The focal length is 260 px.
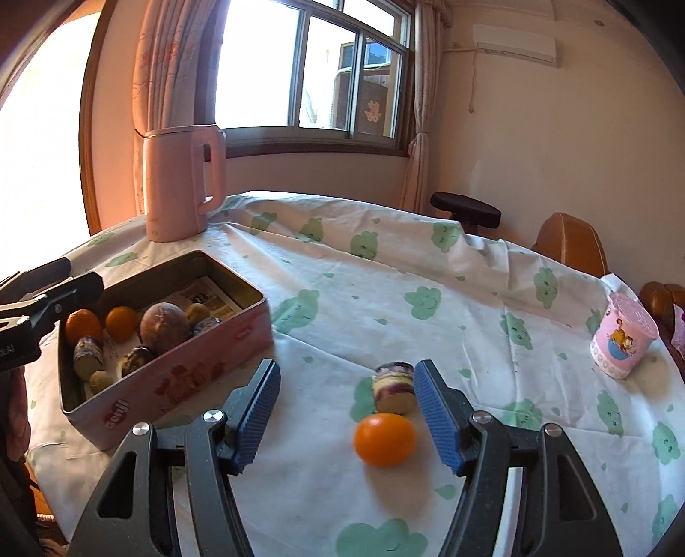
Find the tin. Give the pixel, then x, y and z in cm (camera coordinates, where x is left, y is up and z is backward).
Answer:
[171,373], at (12.1, -5.5, -14.9)

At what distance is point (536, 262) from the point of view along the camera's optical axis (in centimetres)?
32.2

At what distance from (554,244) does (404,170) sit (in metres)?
1.51

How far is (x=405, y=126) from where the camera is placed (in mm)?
1915

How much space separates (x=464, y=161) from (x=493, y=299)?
90.86 inches

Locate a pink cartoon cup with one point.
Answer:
(623, 339)

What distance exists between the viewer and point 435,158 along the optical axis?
216.5 cm

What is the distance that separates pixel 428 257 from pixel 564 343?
0.755ft

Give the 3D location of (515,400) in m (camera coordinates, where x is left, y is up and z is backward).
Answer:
(-0.148, -0.092, -0.181)

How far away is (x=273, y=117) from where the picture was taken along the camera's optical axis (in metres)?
1.20

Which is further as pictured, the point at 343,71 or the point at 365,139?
the point at 365,139

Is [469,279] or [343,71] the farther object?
[343,71]

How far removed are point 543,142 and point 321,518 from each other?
8.462 feet

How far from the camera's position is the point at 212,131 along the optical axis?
34.1cm

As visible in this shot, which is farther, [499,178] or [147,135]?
[499,178]

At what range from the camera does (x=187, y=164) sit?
0.36 metres

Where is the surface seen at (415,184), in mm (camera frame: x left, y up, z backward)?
(-622, 981, -2120)

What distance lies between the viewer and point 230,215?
0.46 metres

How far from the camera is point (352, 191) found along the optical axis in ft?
5.92

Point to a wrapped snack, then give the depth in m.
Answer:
(394, 386), 0.168 m
